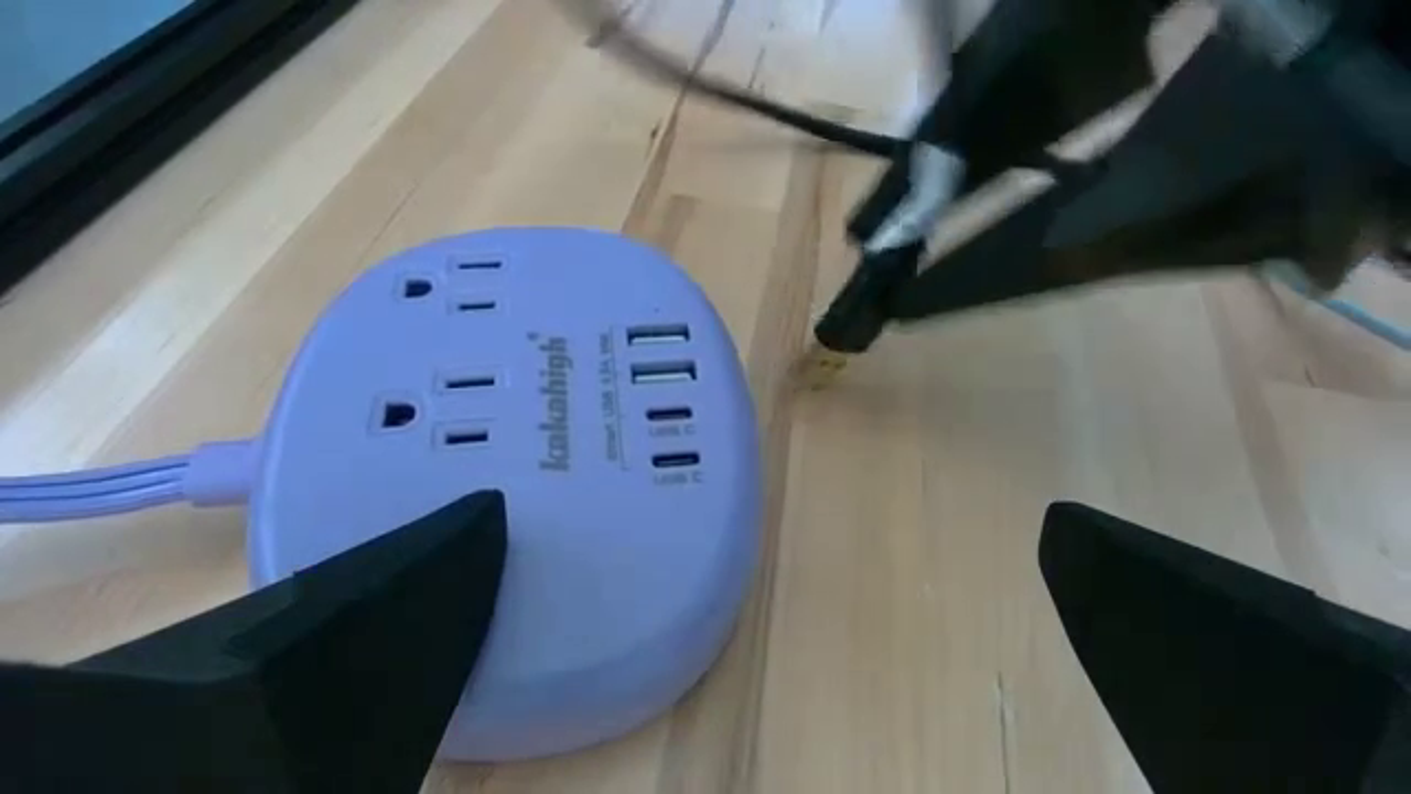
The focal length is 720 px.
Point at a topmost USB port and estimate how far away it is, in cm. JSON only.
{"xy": [644, 334], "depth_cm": 14.4}
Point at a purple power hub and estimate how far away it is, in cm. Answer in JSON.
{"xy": [516, 365], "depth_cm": 13.5}
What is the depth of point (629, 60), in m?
0.28
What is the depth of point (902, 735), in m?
0.13
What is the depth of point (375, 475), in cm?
11.9
